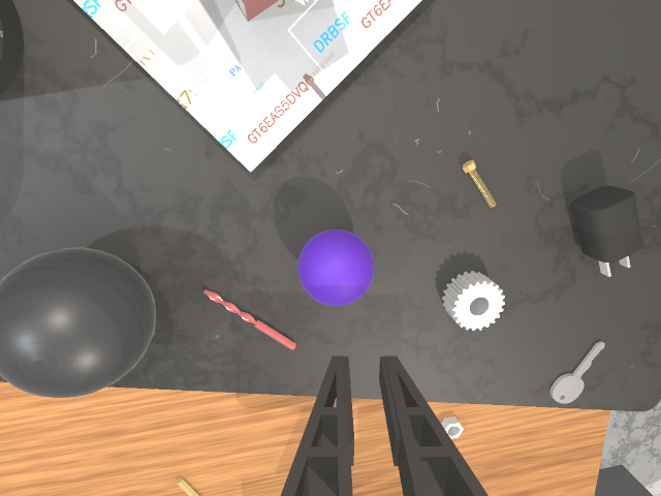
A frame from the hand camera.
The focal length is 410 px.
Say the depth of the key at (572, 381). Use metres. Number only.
0.286
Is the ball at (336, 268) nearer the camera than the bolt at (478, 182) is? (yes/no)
yes
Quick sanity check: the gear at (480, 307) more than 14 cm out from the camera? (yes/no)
yes
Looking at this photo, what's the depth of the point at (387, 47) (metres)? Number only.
0.199
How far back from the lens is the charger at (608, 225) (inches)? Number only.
8.7
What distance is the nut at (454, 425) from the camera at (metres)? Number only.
0.279
